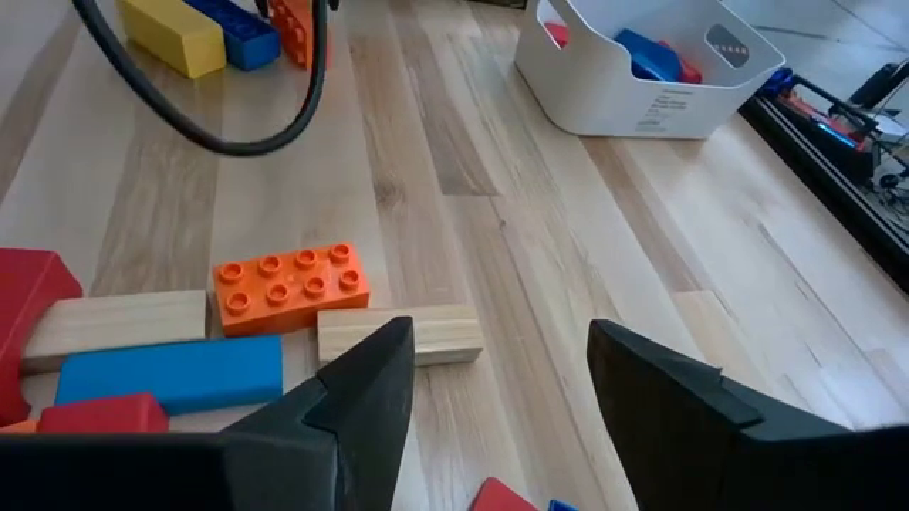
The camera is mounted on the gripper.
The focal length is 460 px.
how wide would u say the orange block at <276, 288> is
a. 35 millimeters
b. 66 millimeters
a

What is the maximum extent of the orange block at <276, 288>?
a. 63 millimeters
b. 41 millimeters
a

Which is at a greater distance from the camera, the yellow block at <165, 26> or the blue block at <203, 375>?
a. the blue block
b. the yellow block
b

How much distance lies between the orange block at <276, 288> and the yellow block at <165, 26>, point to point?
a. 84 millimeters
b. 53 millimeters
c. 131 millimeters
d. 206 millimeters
d

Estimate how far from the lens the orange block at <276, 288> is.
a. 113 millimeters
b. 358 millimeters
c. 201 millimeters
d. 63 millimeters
c

